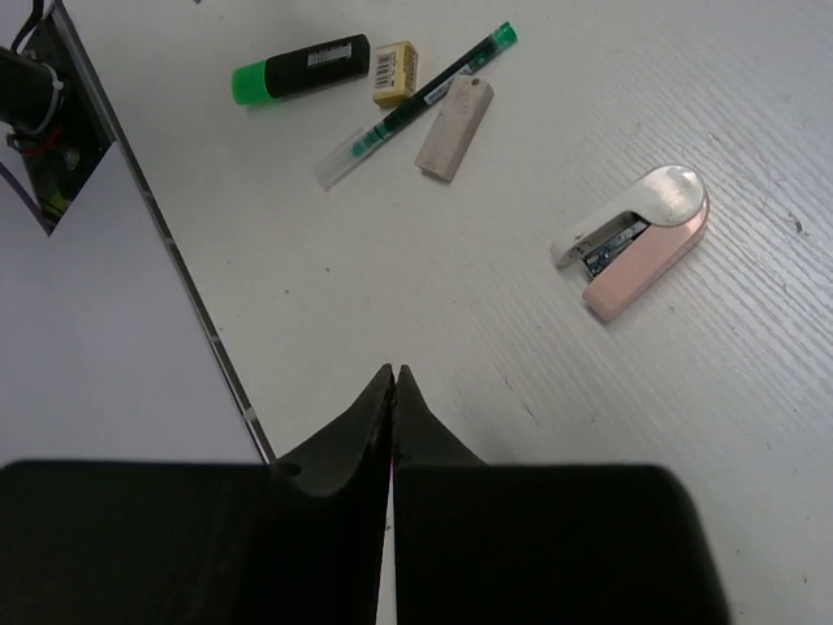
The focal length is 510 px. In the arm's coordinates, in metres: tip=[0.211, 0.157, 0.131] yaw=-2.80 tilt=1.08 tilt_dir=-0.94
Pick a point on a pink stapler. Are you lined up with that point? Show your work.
Pink stapler: at (634, 237)
Going straight down, the gripper lands at: (517, 380)
Gap right in the image: about 0.058 m
Gap up in the image: about 0.060 m
Image right, in the arm's axes = (cos(yaw), sin(yaw)) = (cos(-2.80), sin(-2.80)) = (-0.942, -0.335)
Image up, in the arm's axes = (-sin(yaw), cos(yaw)) = (0.335, -0.942)
Move = gap right * image right + gap up * image up = 0.058 * (-0.942, -0.335) + 0.060 * (0.335, -0.942) = (-0.035, -0.076) m
New position = tip + move = (0.211, 0.157) + (-0.035, -0.076) = (0.176, 0.081) m
Length of the move = sqrt((-0.035)^2 + (-0.076)^2) = 0.084 m
Lined up (within 0.02 m)? 0.084 >= 0.02, so no
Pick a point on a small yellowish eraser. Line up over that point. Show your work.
Small yellowish eraser: at (395, 78)
Going straight down, the gripper lands at: (517, 380)
Gap right in the image: about -0.064 m
Gap up in the image: about 0.170 m
Image right, in the arm's axes = (cos(yaw), sin(yaw)) = (cos(-2.80), sin(-2.80)) = (-0.942, -0.335)
Image up, in the arm's axes = (-sin(yaw), cos(yaw)) = (0.335, -0.942)
Move = gap right * image right + gap up * image up = -0.064 * (-0.942, -0.335) + 0.170 * (0.335, -0.942) = (0.117, -0.139) m
New position = tip + move = (0.211, 0.157) + (0.117, -0.139) = (0.328, 0.018) m
Length of the move = sqrt(0.117^2 + (-0.139)^2) = 0.182 m
Lined up already (within 0.02 m)? 0.182 >= 0.02, so no
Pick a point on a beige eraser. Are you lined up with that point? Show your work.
Beige eraser: at (466, 100)
Going straight down, the gripper lands at: (517, 380)
Gap right in the image: about -0.021 m
Gap up in the image: about 0.147 m
Image right, in the arm's axes = (cos(yaw), sin(yaw)) = (cos(-2.80), sin(-2.80)) = (-0.942, -0.335)
Image up, in the arm's axes = (-sin(yaw), cos(yaw)) = (0.335, -0.942)
Move = gap right * image right + gap up * image up = -0.021 * (-0.942, -0.335) + 0.147 * (0.335, -0.942) = (0.069, -0.131) m
New position = tip + move = (0.211, 0.157) + (0.069, -0.131) = (0.280, 0.026) m
Length of the move = sqrt(0.069^2 + (-0.131)^2) = 0.148 m
Lined up (within 0.02 m)? 0.148 >= 0.02, so no
